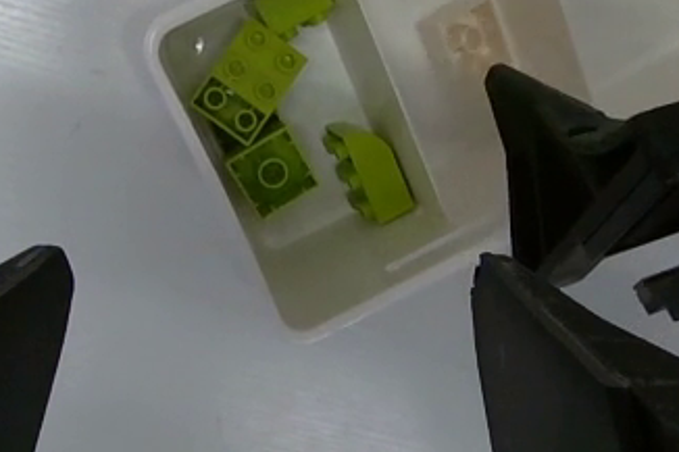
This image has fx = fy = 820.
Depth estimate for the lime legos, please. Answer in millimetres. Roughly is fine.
Maybe 366 mm.

